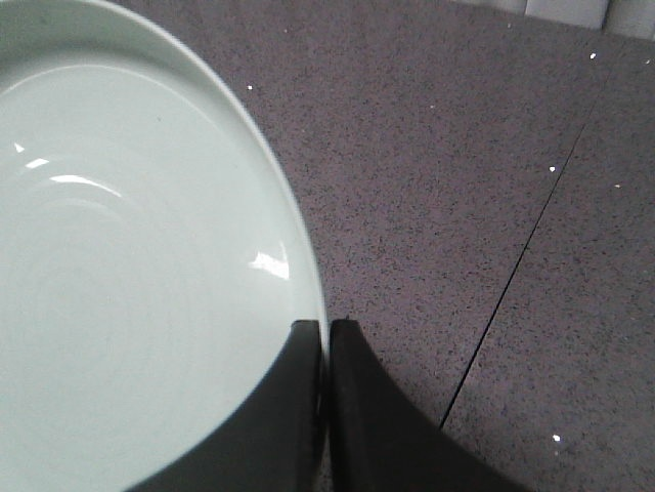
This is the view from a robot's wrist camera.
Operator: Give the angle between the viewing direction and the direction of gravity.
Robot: about 35 degrees
